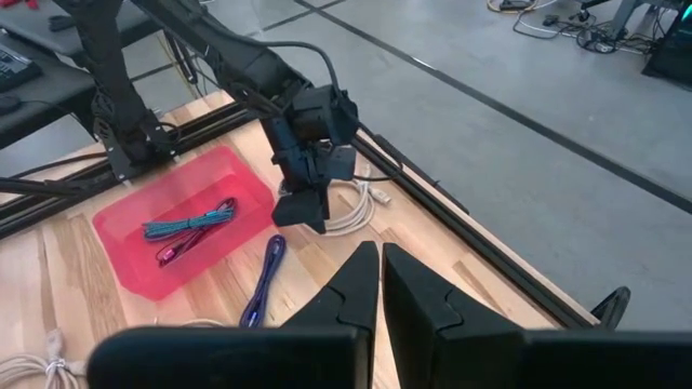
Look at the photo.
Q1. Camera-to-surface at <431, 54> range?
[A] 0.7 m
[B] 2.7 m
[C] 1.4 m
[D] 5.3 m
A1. [B]

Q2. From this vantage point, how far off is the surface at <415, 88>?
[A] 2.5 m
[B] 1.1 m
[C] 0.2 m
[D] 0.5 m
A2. [A]

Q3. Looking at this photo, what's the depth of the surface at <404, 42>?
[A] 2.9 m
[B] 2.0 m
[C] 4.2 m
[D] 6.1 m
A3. [A]

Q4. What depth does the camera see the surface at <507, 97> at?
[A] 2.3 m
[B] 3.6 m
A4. [A]

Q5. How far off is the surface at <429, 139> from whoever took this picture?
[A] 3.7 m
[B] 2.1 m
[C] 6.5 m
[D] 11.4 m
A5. [B]

